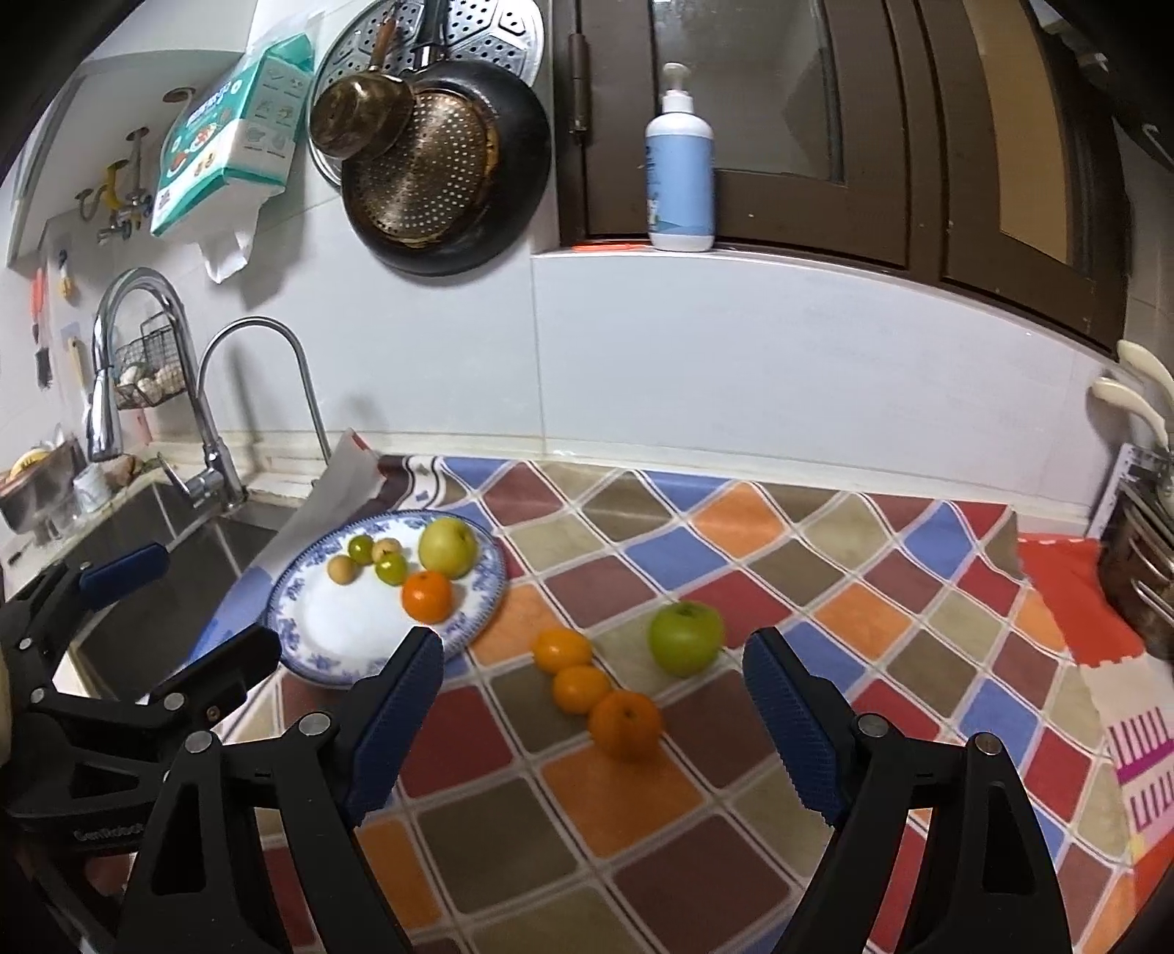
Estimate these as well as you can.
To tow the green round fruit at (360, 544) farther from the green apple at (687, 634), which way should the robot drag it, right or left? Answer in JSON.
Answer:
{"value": "left"}
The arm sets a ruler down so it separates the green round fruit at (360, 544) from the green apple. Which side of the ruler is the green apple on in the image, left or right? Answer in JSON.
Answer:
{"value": "right"}
